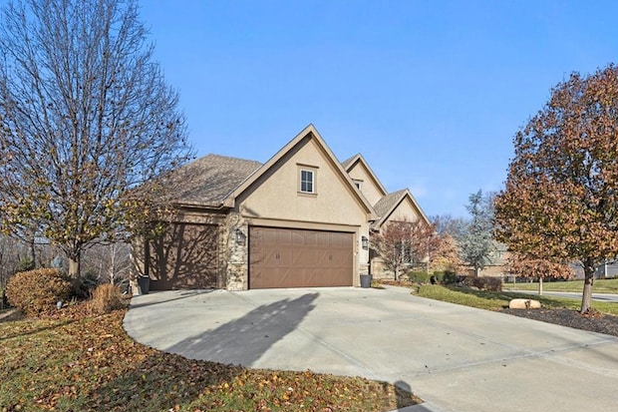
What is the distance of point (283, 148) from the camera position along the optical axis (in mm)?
15209

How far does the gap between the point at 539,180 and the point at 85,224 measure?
12768 mm

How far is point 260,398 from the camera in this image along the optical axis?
4.28 metres

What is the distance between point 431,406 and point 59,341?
20.6ft

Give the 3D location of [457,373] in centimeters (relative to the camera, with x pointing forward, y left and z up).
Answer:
(543, -223, -253)

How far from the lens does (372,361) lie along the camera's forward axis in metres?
5.86

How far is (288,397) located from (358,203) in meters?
13.5

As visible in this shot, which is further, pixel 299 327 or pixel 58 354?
pixel 299 327

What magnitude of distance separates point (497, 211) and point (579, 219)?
2.36m

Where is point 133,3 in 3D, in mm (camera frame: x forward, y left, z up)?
(11130, 5469, 6287)

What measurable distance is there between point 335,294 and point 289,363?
8.36 metres

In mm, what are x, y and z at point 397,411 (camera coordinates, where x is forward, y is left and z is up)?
(4100, -1004, -2340)

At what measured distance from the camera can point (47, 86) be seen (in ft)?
32.4

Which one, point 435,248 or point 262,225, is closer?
point 262,225

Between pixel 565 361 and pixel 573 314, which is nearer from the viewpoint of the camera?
pixel 565 361

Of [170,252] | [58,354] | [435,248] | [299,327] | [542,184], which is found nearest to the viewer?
[58,354]

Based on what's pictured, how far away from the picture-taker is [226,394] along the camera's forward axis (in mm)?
4341

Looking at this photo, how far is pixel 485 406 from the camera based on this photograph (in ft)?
14.1

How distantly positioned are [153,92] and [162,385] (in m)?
9.57

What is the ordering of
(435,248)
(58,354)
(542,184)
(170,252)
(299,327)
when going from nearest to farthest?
(58,354)
(299,327)
(542,184)
(170,252)
(435,248)

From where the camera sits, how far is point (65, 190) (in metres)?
9.53

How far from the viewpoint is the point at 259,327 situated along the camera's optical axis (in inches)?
312

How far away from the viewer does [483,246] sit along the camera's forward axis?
24.2 meters
